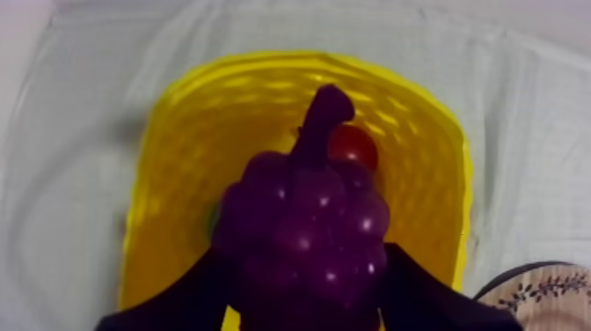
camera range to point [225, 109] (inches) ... 9
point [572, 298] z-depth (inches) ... 10
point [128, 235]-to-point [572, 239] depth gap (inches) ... 4
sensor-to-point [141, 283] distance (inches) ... 7
